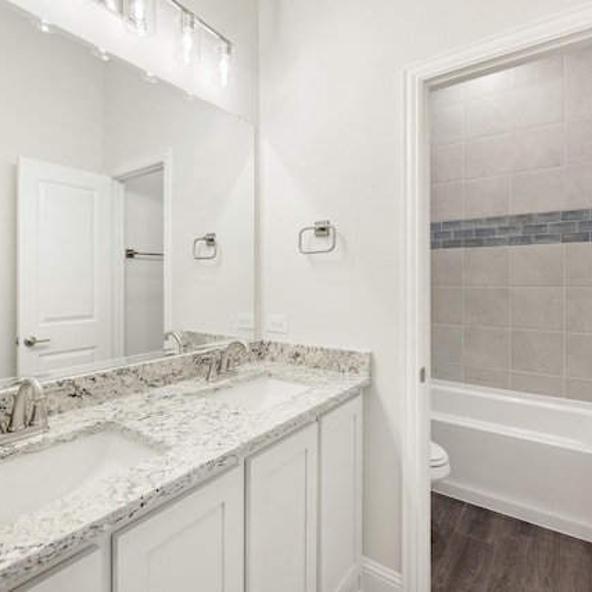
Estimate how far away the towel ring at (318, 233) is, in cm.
174.2
